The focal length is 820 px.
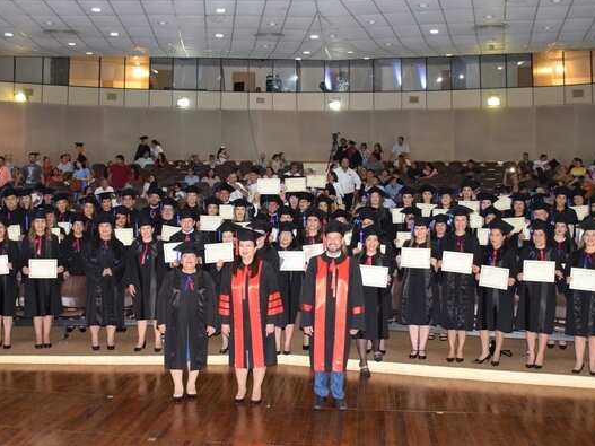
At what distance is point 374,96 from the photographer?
30.3 m

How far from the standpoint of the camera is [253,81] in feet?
101

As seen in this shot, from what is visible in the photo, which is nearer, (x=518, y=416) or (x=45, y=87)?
(x=518, y=416)

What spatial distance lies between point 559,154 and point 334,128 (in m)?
7.98

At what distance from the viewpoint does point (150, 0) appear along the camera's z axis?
1837cm

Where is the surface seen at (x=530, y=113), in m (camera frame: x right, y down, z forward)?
(8.14, -3.84, 29.01)

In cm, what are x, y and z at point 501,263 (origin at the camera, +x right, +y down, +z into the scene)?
(254, 51, 1030)

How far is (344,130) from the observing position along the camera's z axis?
30473 millimetres

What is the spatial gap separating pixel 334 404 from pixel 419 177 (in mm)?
16182

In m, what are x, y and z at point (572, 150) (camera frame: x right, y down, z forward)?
(9.43, -2.48, 28.43)

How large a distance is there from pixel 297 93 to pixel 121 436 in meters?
24.0

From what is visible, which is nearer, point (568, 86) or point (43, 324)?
point (43, 324)

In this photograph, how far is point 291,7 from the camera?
19257 millimetres

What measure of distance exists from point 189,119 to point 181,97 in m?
0.84

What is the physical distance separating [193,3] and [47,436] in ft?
43.2

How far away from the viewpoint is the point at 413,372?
10.1 metres

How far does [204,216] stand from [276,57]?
1610 cm

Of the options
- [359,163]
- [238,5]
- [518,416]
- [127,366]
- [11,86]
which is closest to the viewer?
[518,416]

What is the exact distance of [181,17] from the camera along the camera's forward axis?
2031cm

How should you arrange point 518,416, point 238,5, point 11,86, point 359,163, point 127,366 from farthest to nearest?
1. point 11,86
2. point 359,163
3. point 238,5
4. point 127,366
5. point 518,416

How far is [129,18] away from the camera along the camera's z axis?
20.4 meters

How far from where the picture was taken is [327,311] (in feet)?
28.7
